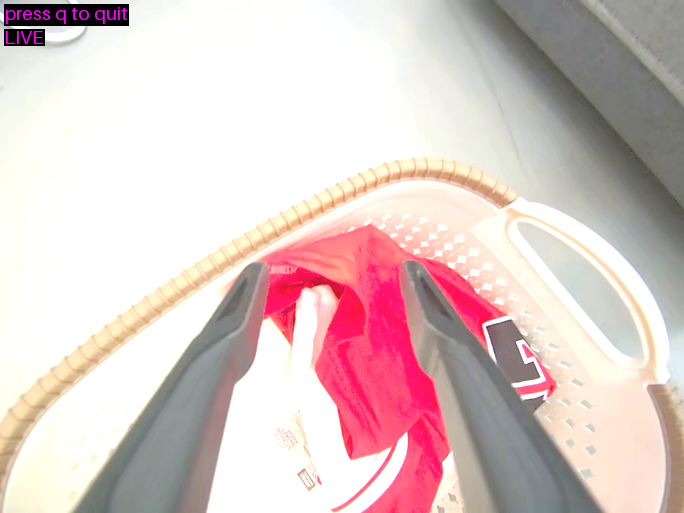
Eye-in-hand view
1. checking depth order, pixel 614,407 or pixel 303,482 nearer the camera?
pixel 614,407
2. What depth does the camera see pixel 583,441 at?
8 inches
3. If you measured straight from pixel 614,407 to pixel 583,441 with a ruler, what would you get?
1 inch
